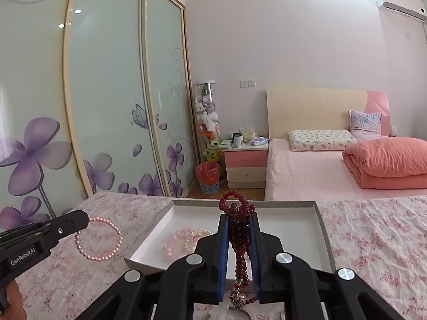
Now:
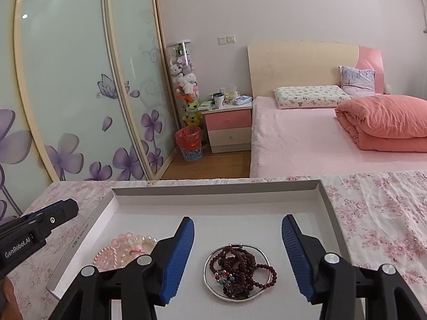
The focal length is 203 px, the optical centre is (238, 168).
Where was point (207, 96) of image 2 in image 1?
[227, 135]
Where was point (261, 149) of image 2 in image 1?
[275, 185]
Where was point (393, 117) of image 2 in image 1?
[390, 158]
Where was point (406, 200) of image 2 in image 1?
[376, 216]
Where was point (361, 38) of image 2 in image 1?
[370, 83]
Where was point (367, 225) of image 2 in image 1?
[345, 229]
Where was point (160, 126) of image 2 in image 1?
[182, 159]
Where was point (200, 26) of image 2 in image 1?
[224, 68]
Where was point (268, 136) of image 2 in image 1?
[281, 175]
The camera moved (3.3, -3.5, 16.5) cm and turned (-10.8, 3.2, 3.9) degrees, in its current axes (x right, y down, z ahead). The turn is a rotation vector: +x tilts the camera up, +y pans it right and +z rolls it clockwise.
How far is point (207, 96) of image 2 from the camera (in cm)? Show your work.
Same point in image 1: (227, 135)
Lens distortion: too large to triangulate
Estimated depth ≈ 210.3 cm
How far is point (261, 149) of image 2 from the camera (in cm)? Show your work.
Same point in image 1: (275, 185)
Lens distortion: small
With the camera's turn undone = (275, 185) rotated by (10.8, -3.2, -3.9) degrees = (263, 144)
Disparity in y = 144 - 149 = -5 px, too small to triangulate
Estimated depth ≈ 109.1 cm
